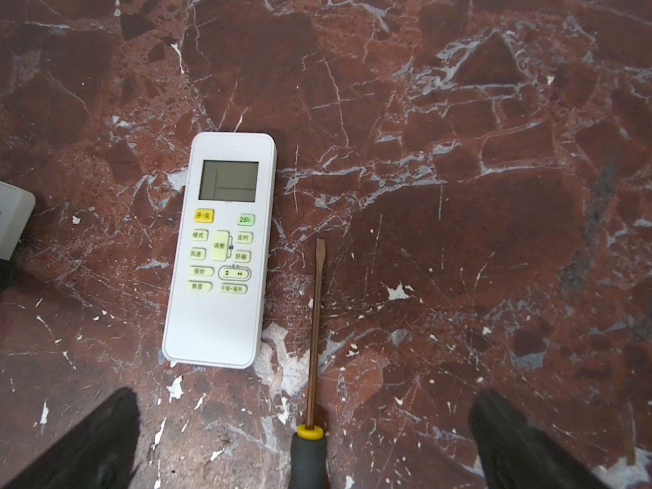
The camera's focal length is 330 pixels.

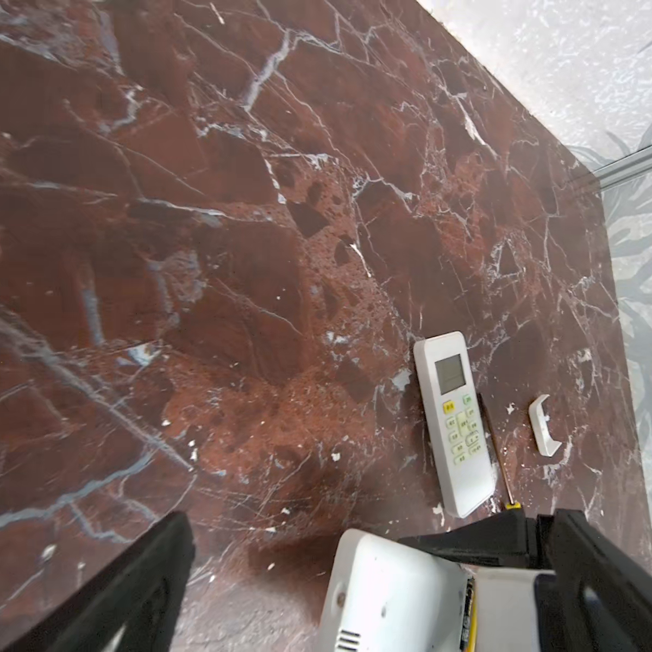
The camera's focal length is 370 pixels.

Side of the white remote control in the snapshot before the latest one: left.
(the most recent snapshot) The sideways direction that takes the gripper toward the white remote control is right.
